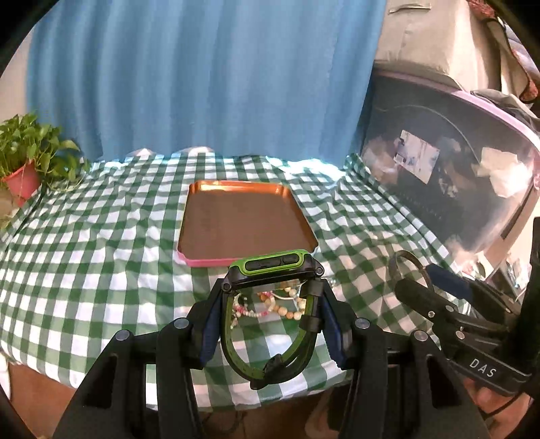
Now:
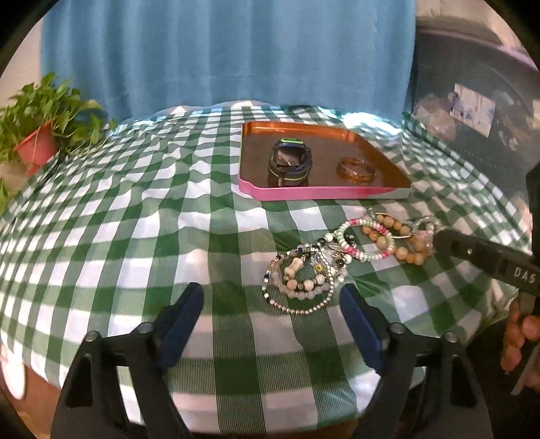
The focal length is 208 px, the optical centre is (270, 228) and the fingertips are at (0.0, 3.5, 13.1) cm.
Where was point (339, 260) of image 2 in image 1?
[230, 315]
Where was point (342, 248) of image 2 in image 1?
[234, 307]
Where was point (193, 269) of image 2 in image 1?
[147, 314]
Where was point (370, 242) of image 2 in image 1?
[260, 302]
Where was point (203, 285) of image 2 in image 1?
[152, 325]
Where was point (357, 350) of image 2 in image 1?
[236, 370]
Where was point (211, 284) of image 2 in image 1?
[157, 324]
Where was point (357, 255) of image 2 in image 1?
[244, 313]
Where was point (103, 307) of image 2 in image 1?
[95, 334]
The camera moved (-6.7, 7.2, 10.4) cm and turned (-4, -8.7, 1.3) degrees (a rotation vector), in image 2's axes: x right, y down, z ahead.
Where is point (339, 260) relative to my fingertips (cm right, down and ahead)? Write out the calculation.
Match in image 1: (230, 315)
Lens distortion: too large to triangulate
Estimated depth ≈ 16.5 cm
Right of the camera ≈ 5.7 cm
Down from the camera ≈ 2.7 cm
From the fingertips = (right, down, depth) - fingertips = (5.7, 2.7, 16.5) - (0.0, 3.5, 13.1) = (5.7, -0.8, 3.4) cm
Between the fingers? no
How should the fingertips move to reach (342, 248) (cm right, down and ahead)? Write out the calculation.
Match in image 1: (234, 307)
Lens distortion: too large to triangulate
Estimated depth ≈ 17.5 cm
Right of the camera ≈ 6.4 cm
Down from the camera ≈ 1.7 cm
From the fingertips = (right, down, depth) - fingertips = (6.4, 1.7, 17.5) - (0.0, 3.5, 13.1) = (6.4, -1.8, 4.4) cm
Between the fingers? no
